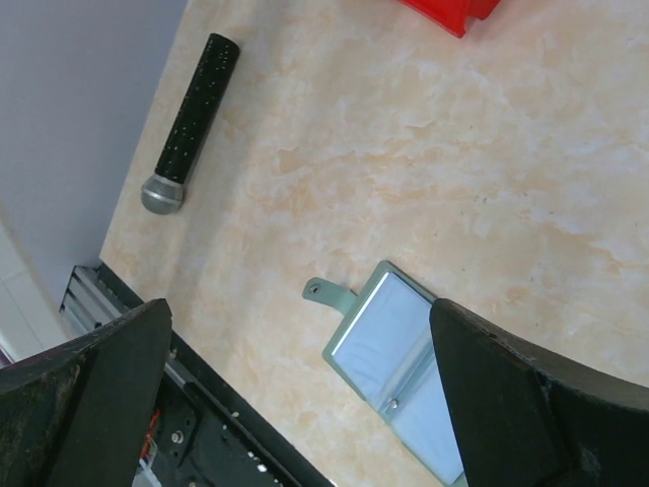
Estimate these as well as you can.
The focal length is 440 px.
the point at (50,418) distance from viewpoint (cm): 7.6
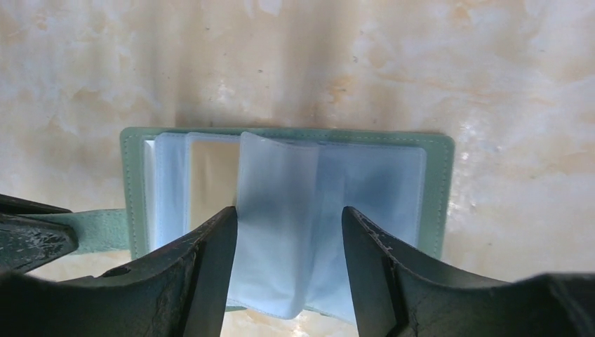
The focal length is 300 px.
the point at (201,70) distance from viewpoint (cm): 16.3
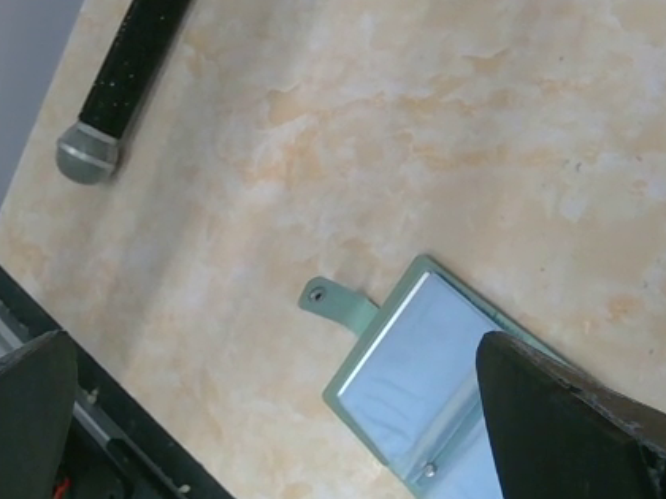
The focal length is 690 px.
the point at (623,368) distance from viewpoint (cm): 31.9
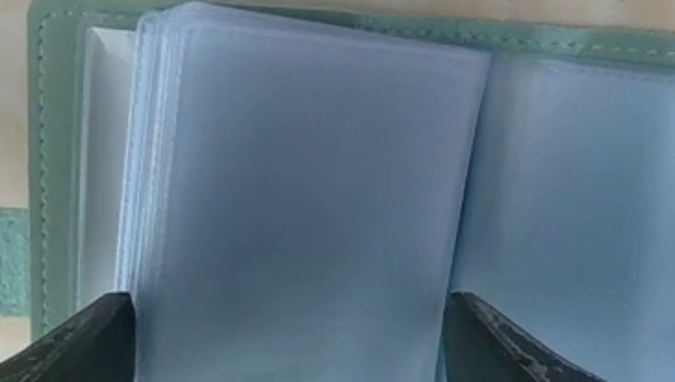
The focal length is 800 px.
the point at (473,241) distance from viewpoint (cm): 15.6
